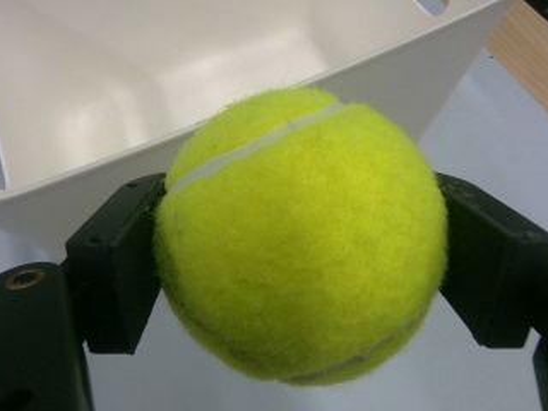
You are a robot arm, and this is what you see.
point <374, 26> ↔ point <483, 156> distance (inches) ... 5
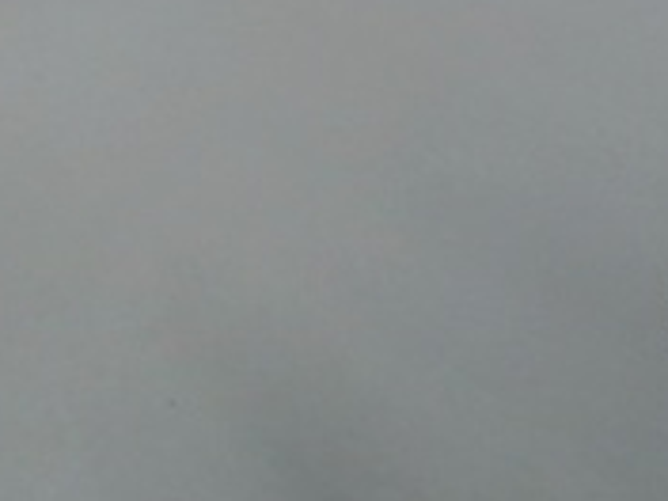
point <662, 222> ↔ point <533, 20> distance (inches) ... 4
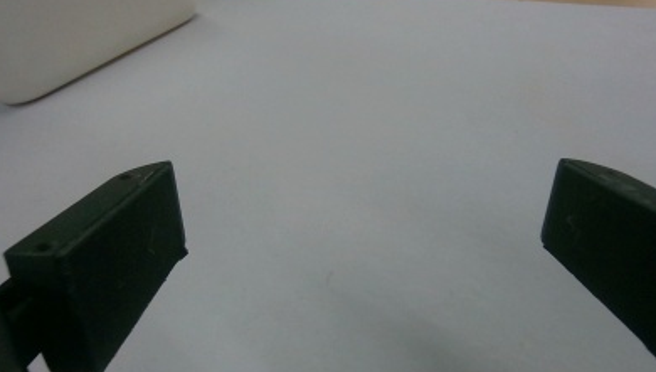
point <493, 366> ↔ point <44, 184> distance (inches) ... 11
